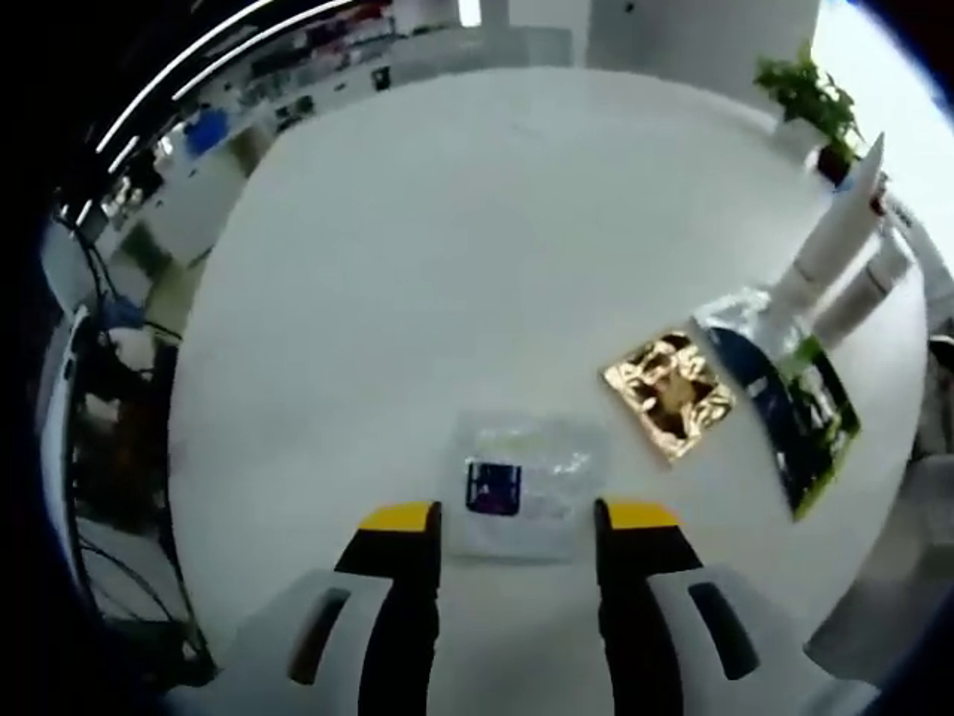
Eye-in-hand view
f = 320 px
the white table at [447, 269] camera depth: 20.1 cm
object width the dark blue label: 2.3 cm
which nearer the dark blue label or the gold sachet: The dark blue label
